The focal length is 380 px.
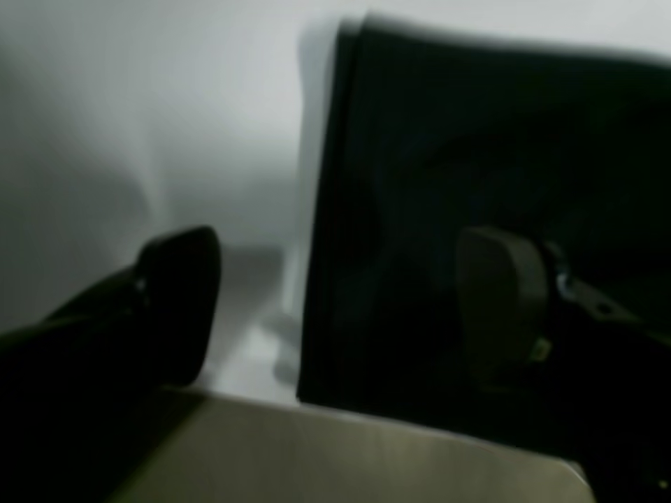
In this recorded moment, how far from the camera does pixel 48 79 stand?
20.2 cm

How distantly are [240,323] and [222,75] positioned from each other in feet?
0.40

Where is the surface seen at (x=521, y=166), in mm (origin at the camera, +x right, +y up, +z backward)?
(79, 36, -159)

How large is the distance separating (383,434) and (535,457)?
0.07 meters

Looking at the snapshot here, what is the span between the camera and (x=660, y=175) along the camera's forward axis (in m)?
0.15

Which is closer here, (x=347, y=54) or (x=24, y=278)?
(x=347, y=54)

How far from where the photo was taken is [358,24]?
0.16m

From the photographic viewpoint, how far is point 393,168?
0.17 meters

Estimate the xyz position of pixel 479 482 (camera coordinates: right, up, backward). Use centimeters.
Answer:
(6.9, -11.1, -17.9)

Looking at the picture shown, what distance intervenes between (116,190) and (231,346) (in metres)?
0.10

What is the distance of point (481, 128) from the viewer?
0.16 m

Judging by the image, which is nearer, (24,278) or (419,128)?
(419,128)

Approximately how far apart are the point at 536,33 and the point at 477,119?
0.122ft

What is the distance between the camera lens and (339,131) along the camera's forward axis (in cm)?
16.8

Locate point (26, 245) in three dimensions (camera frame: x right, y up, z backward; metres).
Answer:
(-0.185, 0.004, -0.230)

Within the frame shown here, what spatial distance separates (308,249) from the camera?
0.602 ft

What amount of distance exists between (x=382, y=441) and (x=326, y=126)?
15.5cm

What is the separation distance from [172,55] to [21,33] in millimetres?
90

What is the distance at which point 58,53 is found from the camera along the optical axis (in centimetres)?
19.7

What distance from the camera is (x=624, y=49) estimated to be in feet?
0.46

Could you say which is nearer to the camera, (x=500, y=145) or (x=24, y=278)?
(x=500, y=145)
